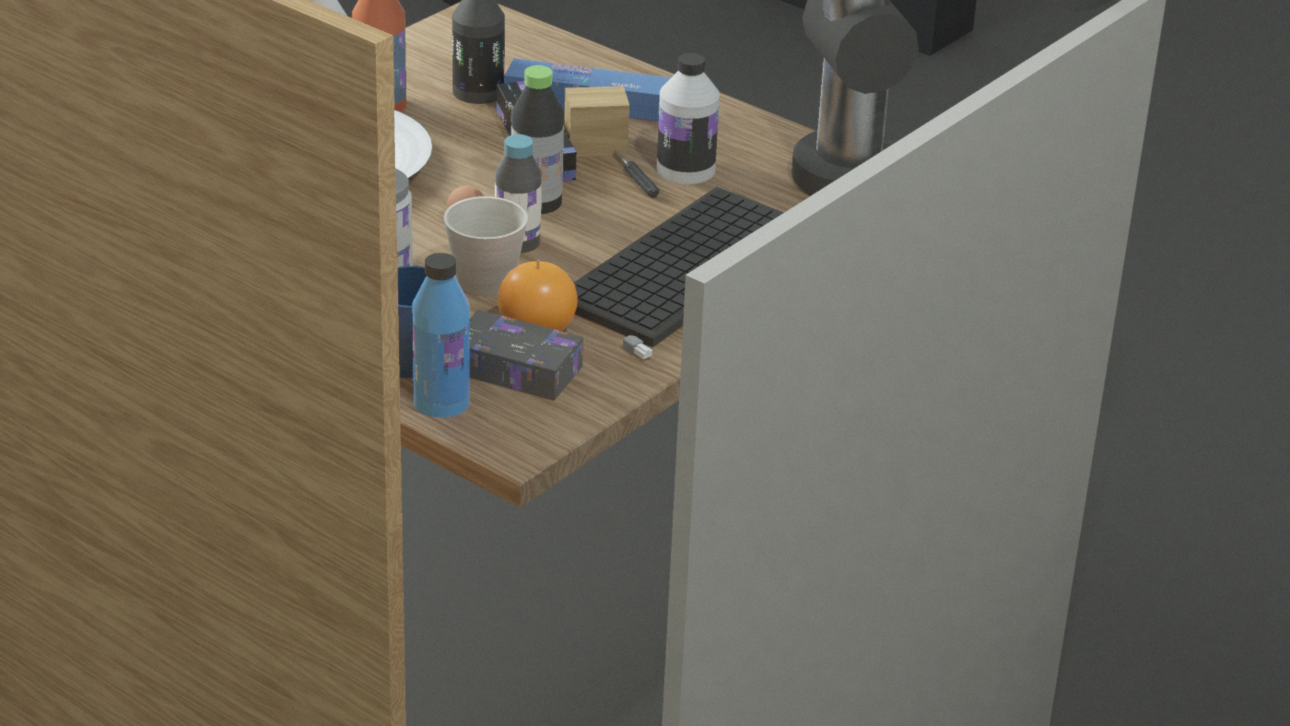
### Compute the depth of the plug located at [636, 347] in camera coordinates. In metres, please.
2.67 m.

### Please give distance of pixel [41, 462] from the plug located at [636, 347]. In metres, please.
0.62 m.

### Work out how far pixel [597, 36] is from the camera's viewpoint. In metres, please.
4.96 m.

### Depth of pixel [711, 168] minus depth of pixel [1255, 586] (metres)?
-0.63 m.

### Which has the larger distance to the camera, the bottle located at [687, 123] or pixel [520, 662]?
Pixel [520, 662].

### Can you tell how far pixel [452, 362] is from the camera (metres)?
2.54 m.

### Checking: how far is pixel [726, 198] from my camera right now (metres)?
2.92 m.

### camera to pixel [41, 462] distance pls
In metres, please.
2.65 m.

